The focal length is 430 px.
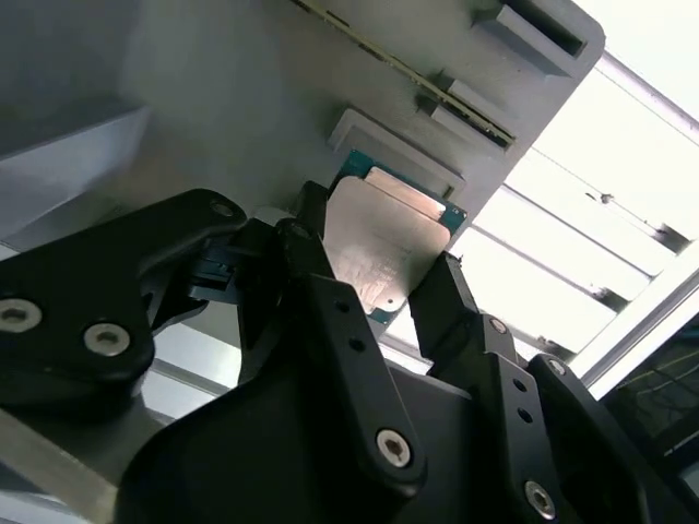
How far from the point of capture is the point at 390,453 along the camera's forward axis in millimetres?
61

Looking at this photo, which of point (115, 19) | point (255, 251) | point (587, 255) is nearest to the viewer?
point (255, 251)

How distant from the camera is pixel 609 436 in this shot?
3.61 inches

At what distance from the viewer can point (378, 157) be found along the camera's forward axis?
0.562 feet

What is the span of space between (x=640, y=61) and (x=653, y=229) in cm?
8.0

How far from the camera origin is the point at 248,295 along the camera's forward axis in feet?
0.360

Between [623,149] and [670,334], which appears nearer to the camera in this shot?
[623,149]

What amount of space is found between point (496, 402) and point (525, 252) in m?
0.142

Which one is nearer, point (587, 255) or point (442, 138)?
point (442, 138)

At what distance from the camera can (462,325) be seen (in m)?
0.126

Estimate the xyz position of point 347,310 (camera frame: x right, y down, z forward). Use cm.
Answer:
(0.0, 1.0, 8.7)

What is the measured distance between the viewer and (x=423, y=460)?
62mm

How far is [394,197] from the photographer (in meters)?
0.137

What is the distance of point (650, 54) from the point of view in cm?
17.1

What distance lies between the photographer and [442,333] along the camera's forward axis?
0.428 feet

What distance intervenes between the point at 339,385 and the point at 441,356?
6.5 centimetres

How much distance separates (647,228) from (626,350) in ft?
0.239

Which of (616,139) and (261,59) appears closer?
(261,59)

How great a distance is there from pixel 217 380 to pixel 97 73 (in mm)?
164

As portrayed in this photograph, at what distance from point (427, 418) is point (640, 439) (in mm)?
1469

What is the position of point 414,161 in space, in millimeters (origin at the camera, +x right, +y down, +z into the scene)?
(26, -39, 171)

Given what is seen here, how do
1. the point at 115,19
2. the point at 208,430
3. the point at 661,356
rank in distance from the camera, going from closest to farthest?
1. the point at 208,430
2. the point at 115,19
3. the point at 661,356

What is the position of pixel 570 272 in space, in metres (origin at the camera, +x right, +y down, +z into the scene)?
(0.112, 0.006, 0.216)
